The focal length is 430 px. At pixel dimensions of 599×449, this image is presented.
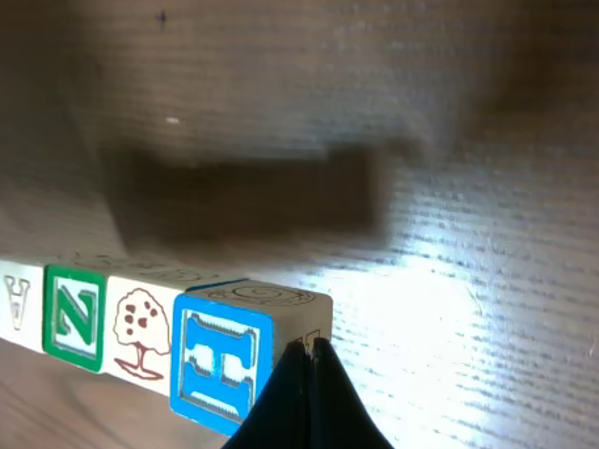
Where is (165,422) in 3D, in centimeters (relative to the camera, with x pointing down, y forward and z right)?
(10.5, 22.6, -7.1)

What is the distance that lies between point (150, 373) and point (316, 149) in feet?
0.269

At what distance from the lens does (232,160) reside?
0.153 metres

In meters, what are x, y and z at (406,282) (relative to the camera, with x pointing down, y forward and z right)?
(0.019, 0.142, 0.036)

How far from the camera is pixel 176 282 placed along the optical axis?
11.2cm

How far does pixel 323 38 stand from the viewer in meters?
0.126

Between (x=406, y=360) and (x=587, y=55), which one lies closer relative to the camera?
(x=587, y=55)

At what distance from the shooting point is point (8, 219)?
221 millimetres

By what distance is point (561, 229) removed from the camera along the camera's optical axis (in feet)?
0.385

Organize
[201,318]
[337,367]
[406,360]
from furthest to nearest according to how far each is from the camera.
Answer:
1. [406,360]
2. [201,318]
3. [337,367]

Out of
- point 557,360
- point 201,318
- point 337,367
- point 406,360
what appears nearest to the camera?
point 337,367

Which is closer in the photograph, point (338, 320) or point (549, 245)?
point (549, 245)

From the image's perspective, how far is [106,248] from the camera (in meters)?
0.197

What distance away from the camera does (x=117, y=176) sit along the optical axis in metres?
0.179

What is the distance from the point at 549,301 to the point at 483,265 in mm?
21

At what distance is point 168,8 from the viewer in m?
0.143

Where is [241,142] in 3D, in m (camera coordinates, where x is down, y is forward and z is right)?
(-0.029, 0.149, -0.020)

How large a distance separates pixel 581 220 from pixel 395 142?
2.16 inches

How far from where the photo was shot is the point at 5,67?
0.184 meters

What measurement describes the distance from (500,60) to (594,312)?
76mm

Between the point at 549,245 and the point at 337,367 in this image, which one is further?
the point at 549,245

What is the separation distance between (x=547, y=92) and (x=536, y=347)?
0.077m

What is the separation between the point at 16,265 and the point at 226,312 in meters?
0.092
